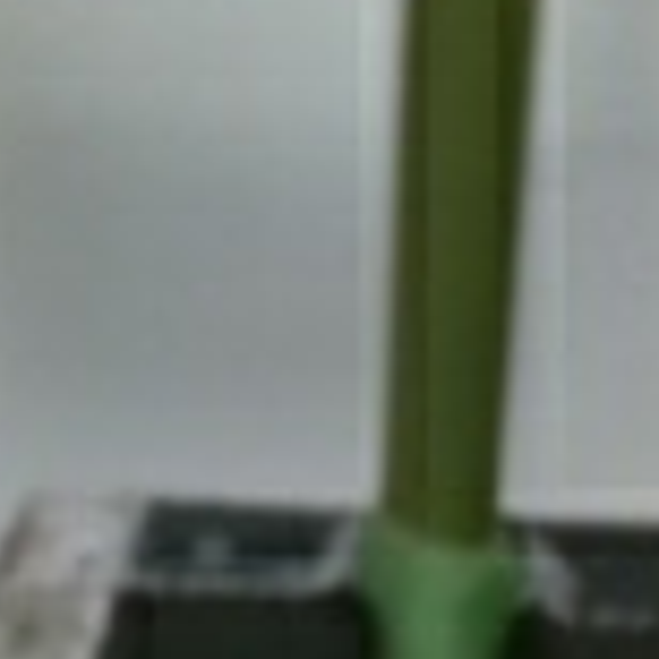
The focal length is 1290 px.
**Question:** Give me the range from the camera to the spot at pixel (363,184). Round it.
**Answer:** approximately 22 cm

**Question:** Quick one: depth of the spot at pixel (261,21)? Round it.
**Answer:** approximately 21 cm

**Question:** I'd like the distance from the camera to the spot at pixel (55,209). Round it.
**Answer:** approximately 22 cm

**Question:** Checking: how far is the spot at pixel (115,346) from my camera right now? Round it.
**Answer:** approximately 22 cm

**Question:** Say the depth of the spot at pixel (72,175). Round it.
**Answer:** approximately 22 cm

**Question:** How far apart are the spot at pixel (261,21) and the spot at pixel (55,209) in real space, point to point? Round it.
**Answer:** approximately 5 cm

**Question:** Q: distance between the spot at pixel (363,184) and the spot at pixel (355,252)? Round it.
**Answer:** approximately 1 cm

